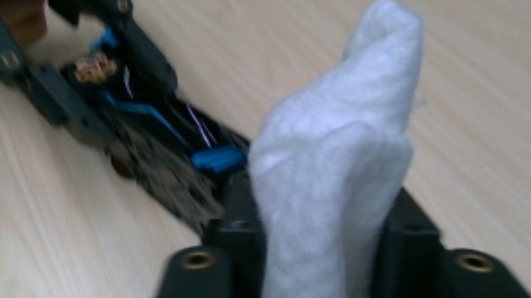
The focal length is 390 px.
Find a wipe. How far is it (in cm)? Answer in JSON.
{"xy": [338, 176], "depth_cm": 7.2}
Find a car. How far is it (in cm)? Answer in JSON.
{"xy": [153, 160], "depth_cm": 16.8}
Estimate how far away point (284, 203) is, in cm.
7.6
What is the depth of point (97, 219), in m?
0.19
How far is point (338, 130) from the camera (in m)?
0.08
